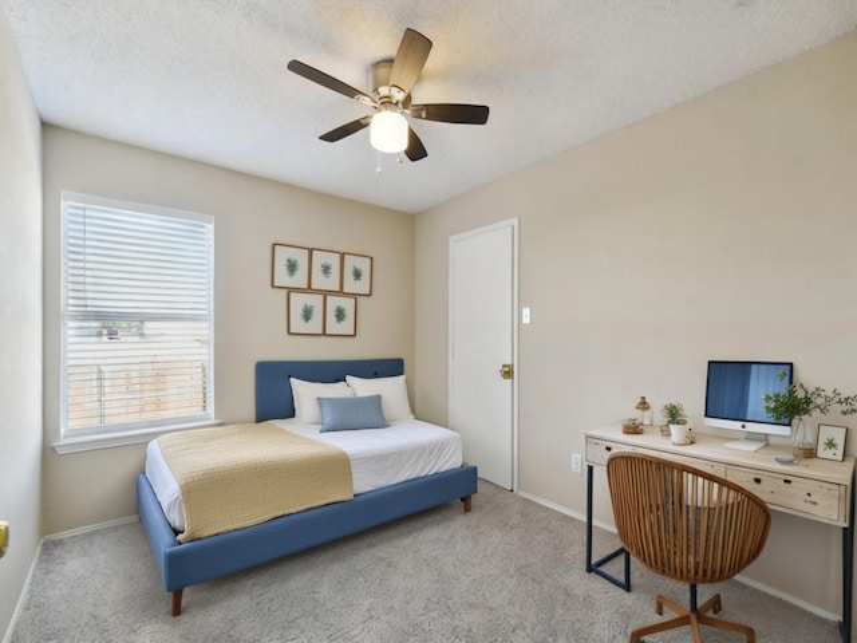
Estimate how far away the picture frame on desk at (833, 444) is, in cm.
191.6
